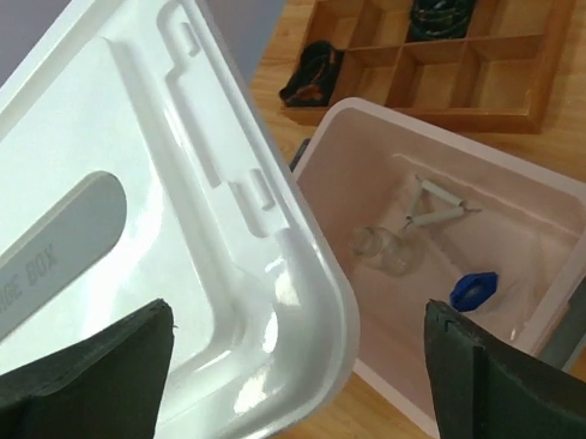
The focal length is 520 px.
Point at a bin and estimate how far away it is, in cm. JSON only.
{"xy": [583, 215], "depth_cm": 37.0}
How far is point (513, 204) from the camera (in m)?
0.51
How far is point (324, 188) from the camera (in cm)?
55.1
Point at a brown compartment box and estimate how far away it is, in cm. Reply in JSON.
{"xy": [434, 76], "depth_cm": 63.5}
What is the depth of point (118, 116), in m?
0.21
